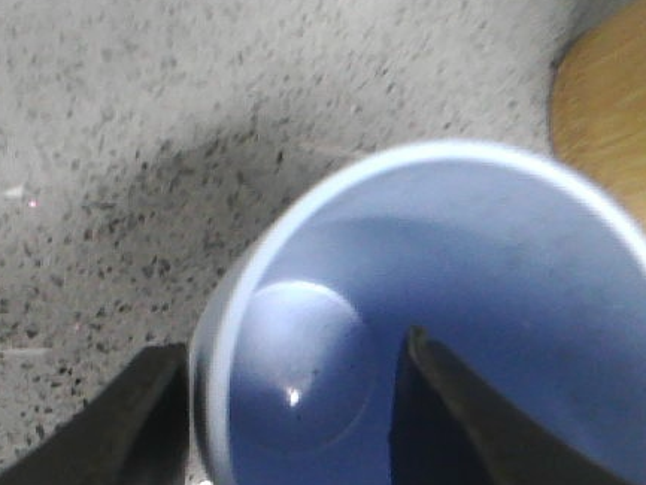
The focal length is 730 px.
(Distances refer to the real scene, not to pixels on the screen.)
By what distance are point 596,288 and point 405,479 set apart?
46mm

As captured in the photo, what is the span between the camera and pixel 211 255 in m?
0.20

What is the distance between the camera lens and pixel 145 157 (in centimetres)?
20.2

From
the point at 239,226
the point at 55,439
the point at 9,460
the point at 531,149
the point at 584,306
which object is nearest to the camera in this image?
the point at 55,439

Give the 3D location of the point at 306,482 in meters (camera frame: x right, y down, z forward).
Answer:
(-0.004, 0.058, 0.181)

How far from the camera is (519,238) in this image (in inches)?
5.28

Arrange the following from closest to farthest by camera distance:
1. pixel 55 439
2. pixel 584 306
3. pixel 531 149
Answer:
pixel 55 439
pixel 584 306
pixel 531 149

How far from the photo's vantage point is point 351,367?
0.682 feet

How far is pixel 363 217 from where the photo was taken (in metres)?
0.15

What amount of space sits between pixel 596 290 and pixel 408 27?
12.9 cm

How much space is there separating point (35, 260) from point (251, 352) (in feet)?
0.20

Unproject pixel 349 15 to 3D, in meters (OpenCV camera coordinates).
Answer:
(0.008, -0.070, 0.225)

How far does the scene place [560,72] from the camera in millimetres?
240

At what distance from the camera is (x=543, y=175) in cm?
11.5

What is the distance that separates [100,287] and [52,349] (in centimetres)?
2.0

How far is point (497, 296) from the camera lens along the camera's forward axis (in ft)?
0.50

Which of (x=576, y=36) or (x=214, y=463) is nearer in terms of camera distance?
(x=214, y=463)

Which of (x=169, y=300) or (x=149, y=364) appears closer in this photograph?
(x=149, y=364)

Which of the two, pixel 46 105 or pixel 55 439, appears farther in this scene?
pixel 46 105

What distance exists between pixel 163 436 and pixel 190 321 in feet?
0.34

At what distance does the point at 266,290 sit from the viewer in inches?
7.98

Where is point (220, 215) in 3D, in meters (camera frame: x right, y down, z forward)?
(-0.029, -0.008, 0.207)

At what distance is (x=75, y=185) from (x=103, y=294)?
31 mm
